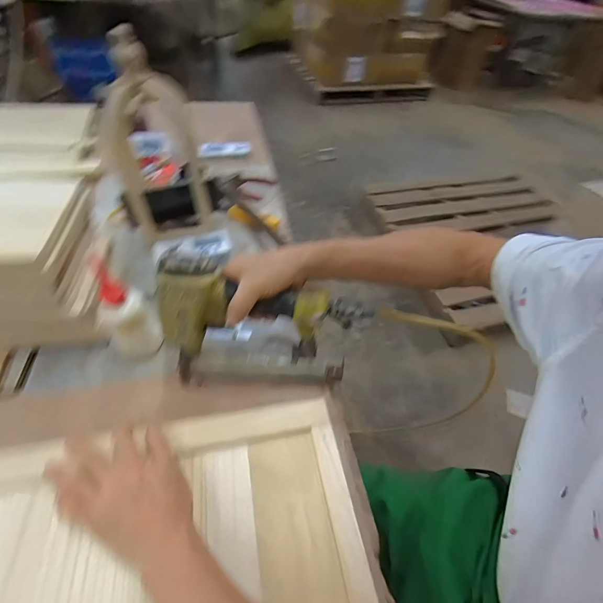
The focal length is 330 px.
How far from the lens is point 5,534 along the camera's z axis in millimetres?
321

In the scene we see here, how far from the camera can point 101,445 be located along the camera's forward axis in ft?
1.188

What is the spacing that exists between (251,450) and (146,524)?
0.397 feet

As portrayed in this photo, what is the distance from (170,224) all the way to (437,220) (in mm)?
1614

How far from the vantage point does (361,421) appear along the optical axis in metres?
1.105

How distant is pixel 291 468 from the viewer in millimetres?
376

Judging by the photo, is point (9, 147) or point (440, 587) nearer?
point (440, 587)

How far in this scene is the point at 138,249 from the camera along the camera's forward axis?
577 millimetres

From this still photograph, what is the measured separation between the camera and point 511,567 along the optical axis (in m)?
0.299

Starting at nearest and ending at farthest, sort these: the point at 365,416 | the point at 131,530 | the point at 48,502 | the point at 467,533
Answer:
the point at 131,530 < the point at 48,502 < the point at 467,533 < the point at 365,416

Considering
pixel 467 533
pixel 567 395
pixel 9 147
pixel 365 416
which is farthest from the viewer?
pixel 365 416

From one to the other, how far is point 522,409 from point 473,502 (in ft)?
3.222

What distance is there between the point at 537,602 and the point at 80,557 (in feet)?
1.334

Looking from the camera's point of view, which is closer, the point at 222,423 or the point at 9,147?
the point at 222,423

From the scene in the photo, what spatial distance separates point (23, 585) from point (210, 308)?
12.01 inches

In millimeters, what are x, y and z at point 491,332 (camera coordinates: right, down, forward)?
(732, 120, 1259)

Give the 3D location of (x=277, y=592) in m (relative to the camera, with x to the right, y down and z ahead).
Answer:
(-0.021, 0.261, 0.294)

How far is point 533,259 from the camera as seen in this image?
0.303 meters

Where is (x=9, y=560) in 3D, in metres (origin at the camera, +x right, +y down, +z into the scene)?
(-0.278, 0.247, 0.312)

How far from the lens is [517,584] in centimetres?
28.7

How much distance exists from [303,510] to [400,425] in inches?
33.57

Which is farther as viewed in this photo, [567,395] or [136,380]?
[136,380]

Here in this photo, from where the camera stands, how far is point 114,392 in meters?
0.429
